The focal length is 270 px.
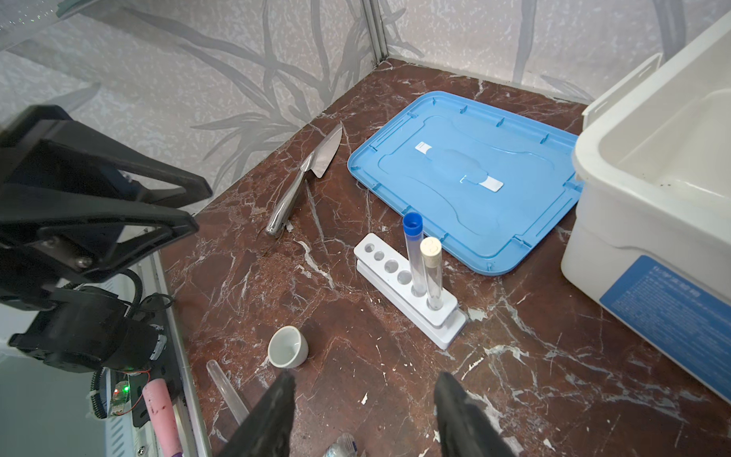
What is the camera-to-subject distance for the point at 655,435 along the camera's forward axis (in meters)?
0.23

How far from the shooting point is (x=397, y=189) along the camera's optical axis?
0.45 meters

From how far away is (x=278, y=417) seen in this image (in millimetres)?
75

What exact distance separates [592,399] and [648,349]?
72 millimetres

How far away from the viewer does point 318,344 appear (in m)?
0.35

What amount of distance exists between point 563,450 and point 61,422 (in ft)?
2.21

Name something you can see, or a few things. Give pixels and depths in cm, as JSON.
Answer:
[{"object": "metal trowel", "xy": [287, 206], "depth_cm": 48.3}]

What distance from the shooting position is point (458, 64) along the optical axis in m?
0.61

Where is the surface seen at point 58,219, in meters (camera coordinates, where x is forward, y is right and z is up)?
(0.126, -0.148, 0.004)

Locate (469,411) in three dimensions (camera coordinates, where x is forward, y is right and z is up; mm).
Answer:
(73, 28, -46)

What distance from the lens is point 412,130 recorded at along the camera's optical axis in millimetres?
516

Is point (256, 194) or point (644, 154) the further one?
point (256, 194)

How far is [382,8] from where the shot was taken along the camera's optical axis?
67.8 cm

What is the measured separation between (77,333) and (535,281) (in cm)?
53.9

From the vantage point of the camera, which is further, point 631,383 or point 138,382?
point 138,382

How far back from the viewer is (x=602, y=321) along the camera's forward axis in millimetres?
278

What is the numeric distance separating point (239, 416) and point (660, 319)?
0.44 metres

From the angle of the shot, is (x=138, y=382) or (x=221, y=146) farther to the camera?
(x=221, y=146)
